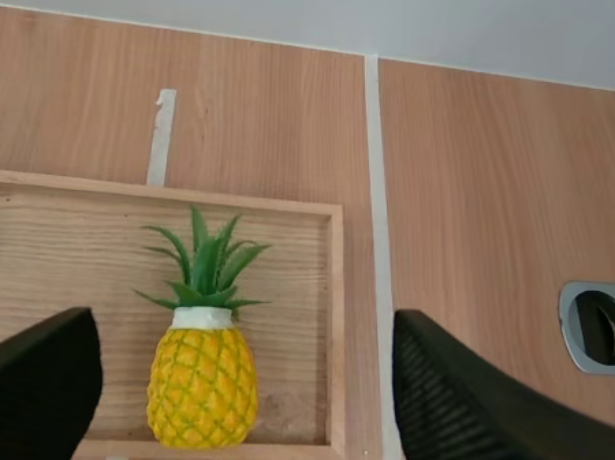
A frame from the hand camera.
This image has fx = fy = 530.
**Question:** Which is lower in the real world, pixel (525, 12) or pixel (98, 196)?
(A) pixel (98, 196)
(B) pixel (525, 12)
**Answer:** A

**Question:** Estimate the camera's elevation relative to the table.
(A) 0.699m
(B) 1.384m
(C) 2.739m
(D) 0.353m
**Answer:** D

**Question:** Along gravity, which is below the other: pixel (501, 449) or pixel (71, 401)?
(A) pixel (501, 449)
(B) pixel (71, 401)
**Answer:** B

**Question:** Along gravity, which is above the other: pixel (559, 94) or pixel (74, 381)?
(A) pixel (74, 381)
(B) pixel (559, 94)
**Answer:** A

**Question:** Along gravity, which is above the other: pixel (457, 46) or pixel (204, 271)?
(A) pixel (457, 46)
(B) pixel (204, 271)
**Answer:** B

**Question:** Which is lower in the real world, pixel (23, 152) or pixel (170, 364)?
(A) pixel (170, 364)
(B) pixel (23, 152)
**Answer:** B

